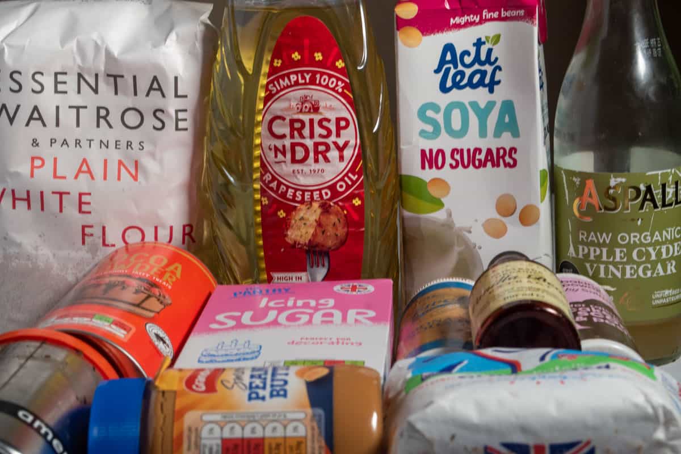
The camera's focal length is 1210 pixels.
(1) What distance is the cocoa powder tin from the camera at?
Solution: 586 millimetres
(2) 29 millimetres wide hole, the small brown glass bottle at (521, 307) pass or not
Answer yes or no.
Solution: No
(3) how wide the crisp 'n dry label at (309, 161) is?
Solution: 58 millimetres
(4) Quick question, how long is the crisp 'n dry label at (309, 161)?
Solution: 144 millimetres
(5) Camera-to-crisp 'n dry label at (309, 161) range?
Solution: 660 millimetres
(6) How far is the small brown glass bottle at (521, 307) from the cocoa powder tin at (136, 305)?
Solution: 187 millimetres
